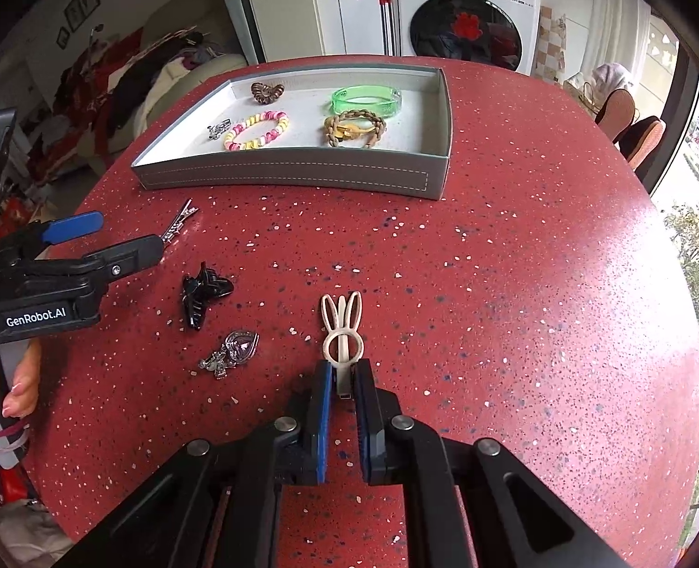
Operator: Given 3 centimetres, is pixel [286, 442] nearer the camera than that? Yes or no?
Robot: no
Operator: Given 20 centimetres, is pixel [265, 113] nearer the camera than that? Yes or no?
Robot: no
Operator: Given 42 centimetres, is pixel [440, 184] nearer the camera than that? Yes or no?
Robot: yes
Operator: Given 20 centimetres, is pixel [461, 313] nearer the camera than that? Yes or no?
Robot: yes
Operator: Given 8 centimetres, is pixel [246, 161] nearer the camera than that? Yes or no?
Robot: no
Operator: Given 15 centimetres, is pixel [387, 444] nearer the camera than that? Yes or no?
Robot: yes
